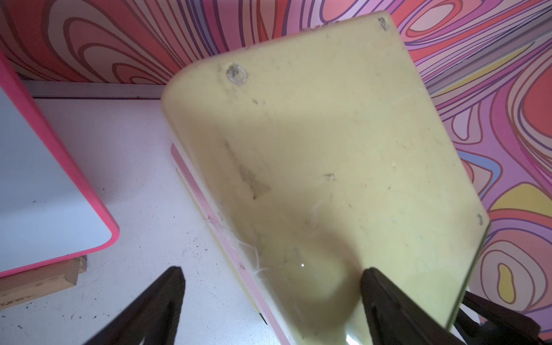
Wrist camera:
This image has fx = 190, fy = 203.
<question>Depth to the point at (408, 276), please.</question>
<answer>11.1cm from the camera.</answer>
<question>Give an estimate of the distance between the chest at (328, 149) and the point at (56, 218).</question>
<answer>It comes to 20.5cm.</answer>
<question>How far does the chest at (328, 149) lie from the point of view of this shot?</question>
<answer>10.4cm, roughly.</answer>
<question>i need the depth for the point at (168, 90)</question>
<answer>About 7.9cm from the camera.</answer>
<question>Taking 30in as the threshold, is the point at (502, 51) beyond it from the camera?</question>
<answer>no</answer>
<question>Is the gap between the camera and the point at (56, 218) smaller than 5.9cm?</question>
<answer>no</answer>
